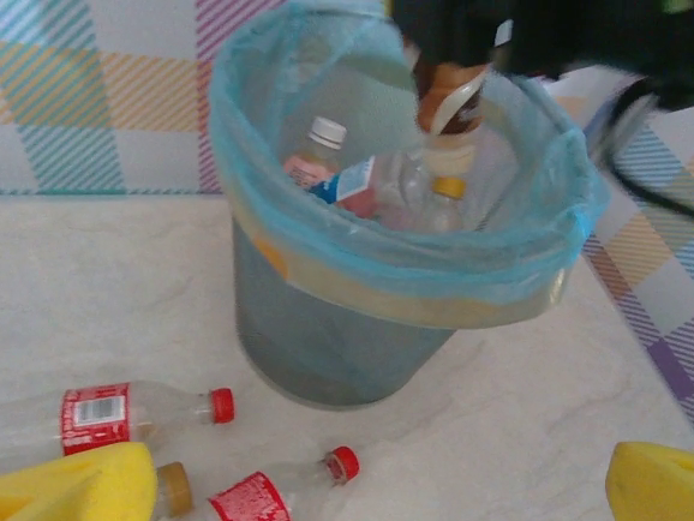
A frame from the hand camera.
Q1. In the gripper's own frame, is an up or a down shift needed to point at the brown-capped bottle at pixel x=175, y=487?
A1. down

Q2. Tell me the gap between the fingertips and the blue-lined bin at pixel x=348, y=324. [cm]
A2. 24.0

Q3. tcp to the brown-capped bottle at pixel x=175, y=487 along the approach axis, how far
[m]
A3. 0.190

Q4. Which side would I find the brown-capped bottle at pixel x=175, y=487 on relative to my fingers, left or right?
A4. left

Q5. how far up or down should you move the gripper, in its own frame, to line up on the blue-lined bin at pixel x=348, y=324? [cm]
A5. 9.5 down

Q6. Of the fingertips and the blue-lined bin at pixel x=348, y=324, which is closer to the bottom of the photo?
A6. the fingertips

